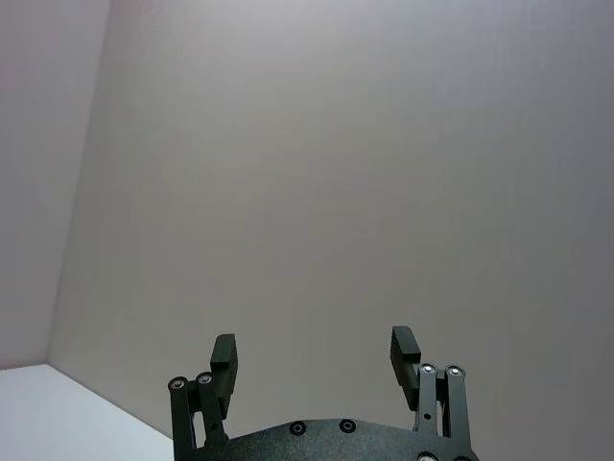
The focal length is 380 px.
- Tell me if the wall located at (317, 172) is beyond 100 centimeters from the camera. (yes/no)
- no
- What's the camera-distance offset of pixel (22, 92) beyond pixel (578, 305), in centimeters?
- 28.8 centimeters
- Tell me how far into the scene pixel (546, 257) sits, measured from the camera. [centimeters]
- 30.5 centimeters
- How much extra depth does pixel (378, 146) have over pixel (565, 38), in centimeters?
- 8.9 centimeters
- distance from camera to pixel (380, 319), in centimeters?
- 38.2 centimeters
- Is distance camera to pixel (377, 282) smaller than 90 centimeters? (yes/no)
- yes
- Say how far pixel (565, 38) is from the wall located at (317, 172). [centimeters]
- 25.7 centimeters
